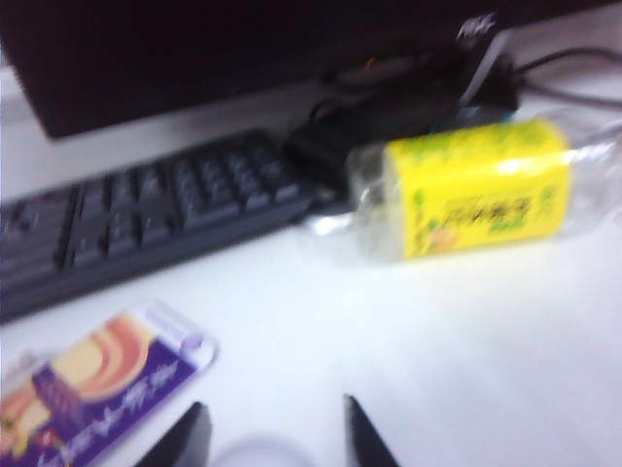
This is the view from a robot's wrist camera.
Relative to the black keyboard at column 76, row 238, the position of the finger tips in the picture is lower.
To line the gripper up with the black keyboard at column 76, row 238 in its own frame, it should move 14.1cm left and 5.4cm down.
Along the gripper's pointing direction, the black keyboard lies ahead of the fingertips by 17.0cm.
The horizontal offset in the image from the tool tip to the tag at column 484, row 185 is 8.9cm right.
